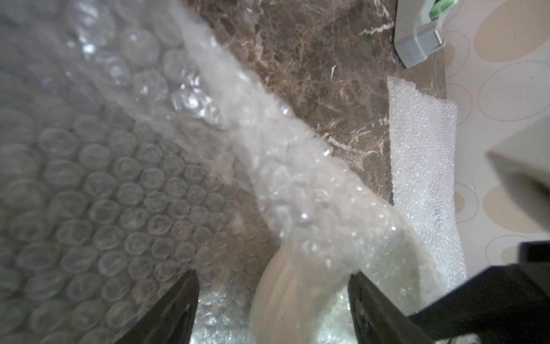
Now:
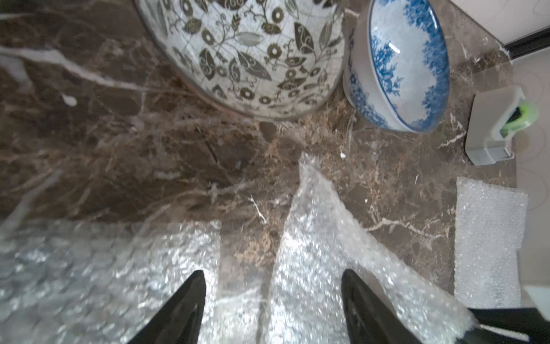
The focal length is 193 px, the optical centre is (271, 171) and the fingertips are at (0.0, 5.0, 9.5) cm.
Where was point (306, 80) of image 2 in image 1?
out of view
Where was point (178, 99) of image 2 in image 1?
out of view
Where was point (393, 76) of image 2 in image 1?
out of view
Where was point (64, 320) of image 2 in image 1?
out of view
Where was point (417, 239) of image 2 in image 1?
[343, 156]
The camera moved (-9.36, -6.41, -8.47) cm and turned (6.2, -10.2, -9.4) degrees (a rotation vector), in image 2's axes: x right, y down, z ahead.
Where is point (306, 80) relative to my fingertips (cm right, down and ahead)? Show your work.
Same point in image 1: out of view, so can't triangulate
Depth: about 13.5 cm
Right of the camera: about 2.4 cm
Down from the camera: about -6.0 cm
Offset = (right, down, depth) - fingertips = (2.4, -6.0, 13.5) - (0.0, 5.0, 9.5) = (2.4, -11.0, 4.0) cm
If I closed now, would that point be between the fingertips? no
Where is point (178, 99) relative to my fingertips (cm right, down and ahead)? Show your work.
Same point in image 1: out of view, so can't triangulate
Depth: about 13.1 cm
Right of the camera: about -6.3 cm
Down from the camera: about -4.6 cm
Offset = (right, down, depth) - fingertips = (-6.3, -4.6, 13.1) - (0.0, 5.0, 9.5) = (-6.3, -9.6, 3.6) cm
If I closed now, would that point be between the fingertips? no
